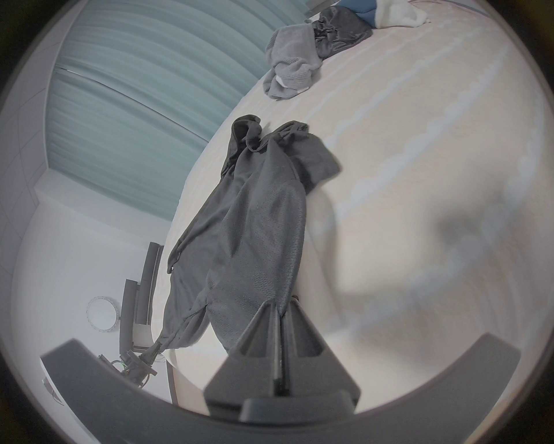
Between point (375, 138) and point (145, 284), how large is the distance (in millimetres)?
2560

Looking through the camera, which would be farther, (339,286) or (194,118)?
(194,118)

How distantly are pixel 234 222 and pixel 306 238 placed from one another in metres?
0.098

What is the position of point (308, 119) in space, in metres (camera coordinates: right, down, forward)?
(0.046, -0.144, 0.183)

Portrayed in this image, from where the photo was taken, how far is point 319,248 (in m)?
0.111

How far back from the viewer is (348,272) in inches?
3.54

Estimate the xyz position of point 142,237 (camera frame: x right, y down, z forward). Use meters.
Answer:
(-2.034, 0.224, 1.796)

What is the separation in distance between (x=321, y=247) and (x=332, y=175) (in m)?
0.065

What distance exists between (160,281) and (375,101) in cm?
97.6

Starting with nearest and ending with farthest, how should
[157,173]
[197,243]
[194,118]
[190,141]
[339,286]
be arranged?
[339,286] → [197,243] → [194,118] → [190,141] → [157,173]

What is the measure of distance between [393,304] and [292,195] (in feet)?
0.344

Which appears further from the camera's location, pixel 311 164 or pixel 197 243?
pixel 197 243

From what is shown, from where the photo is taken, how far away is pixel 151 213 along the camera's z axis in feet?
6.568

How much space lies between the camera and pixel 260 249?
5.23 inches

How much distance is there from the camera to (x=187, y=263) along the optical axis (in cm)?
31.2

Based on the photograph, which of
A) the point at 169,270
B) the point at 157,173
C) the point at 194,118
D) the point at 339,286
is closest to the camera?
the point at 339,286

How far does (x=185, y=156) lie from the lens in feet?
4.720

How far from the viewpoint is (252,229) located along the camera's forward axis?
0.478ft

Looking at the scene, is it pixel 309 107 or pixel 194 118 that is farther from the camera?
pixel 194 118

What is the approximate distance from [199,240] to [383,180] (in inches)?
13.07

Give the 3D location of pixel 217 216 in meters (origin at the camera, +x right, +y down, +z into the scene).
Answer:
(-0.106, -0.011, 0.260)

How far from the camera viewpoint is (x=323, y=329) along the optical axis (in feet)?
0.281

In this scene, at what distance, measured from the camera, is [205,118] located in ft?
3.830
